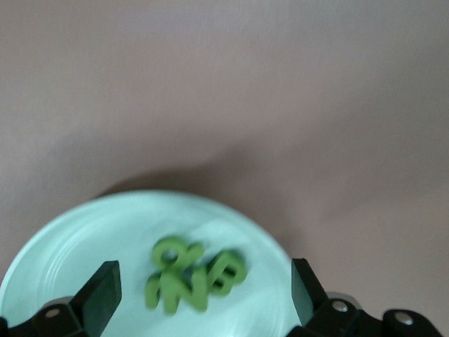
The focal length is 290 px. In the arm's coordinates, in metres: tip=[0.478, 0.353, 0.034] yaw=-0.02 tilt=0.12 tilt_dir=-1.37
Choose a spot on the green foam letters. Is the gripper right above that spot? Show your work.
Green foam letters: at (195, 277)
Going straight down, the gripper lands at: (208, 236)
Offset right in the picture ≈ -0.009 m
Offset up in the picture ≈ -0.024 m
Picture right, in the arm's axes = (cos(yaw), sin(yaw)) = (cos(-0.02), sin(-0.02)) = (1.000, -0.020)
Picture up, in the arm's axes = (-sin(yaw), cos(yaw)) = (0.020, 1.000)
Move = offset right × picture right + offset up × picture up = -0.009 × (1.000, -0.020) + (-0.024) × (0.020, 1.000) = (-0.009, -0.024) m
Target = tip + move = (0.478, 0.353) + (-0.009, -0.024) = (0.469, 0.329) m
Distance to move = √((-0.009)² + (-0.024)²) = 0.026 m
Lined up (within 0.02 m)? 0.026 ≥ 0.02, so no
